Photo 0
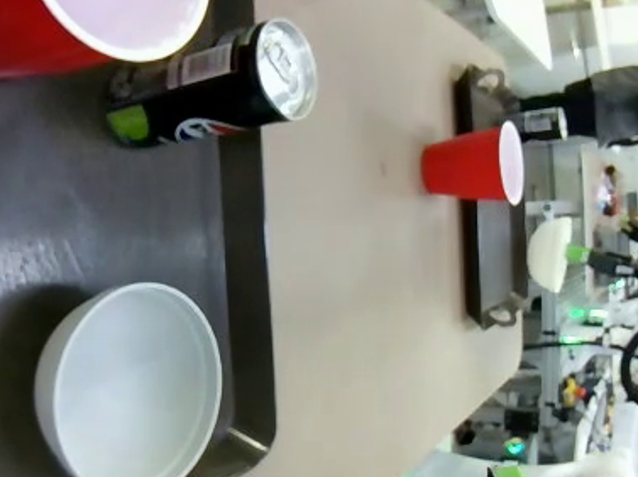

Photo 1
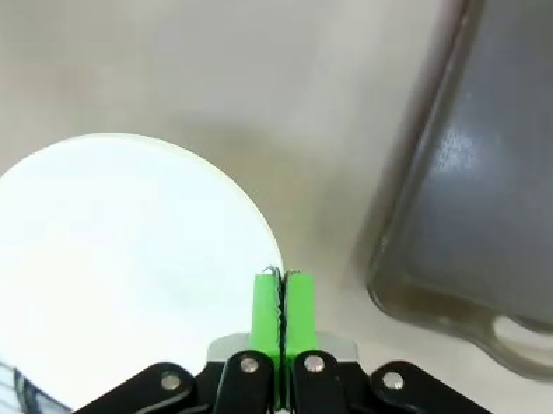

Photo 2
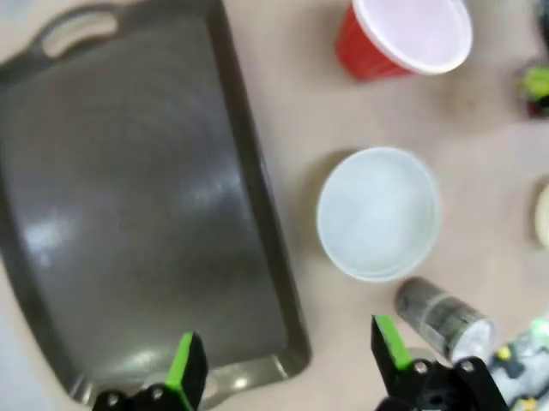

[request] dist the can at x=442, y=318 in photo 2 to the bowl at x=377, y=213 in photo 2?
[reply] around 11.8 centimetres
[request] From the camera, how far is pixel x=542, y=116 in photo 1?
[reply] around 28.5 centimetres
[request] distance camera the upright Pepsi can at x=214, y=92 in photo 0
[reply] around 30.9 centimetres
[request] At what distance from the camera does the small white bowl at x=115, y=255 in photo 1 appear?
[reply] around 15.5 centimetres
